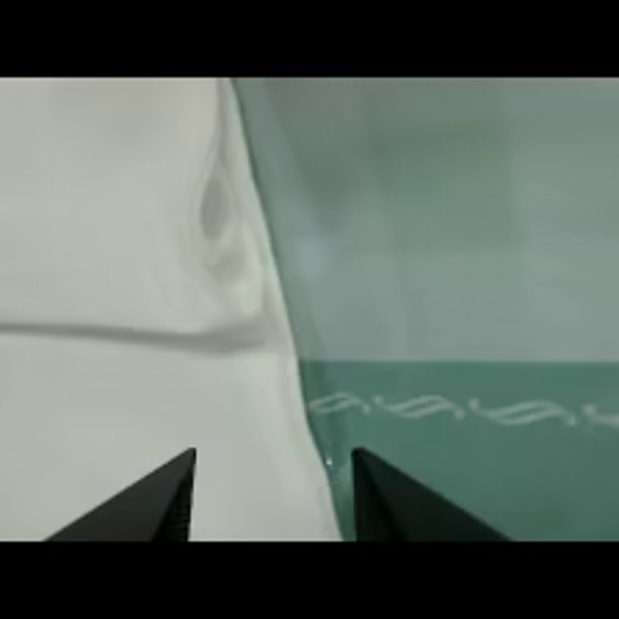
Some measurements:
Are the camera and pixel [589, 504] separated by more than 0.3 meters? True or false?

False

